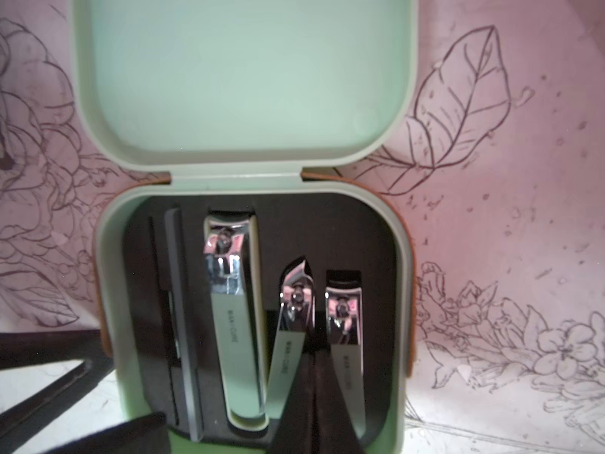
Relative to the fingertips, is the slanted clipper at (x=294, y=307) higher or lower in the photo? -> higher
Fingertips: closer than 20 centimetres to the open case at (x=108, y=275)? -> yes
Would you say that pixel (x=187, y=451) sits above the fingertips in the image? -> no
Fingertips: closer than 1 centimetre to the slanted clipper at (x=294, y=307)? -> no
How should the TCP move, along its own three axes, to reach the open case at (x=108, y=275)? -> 7.5 centimetres to the left, then 3.1 centimetres up, then 1.1 centimetres forward
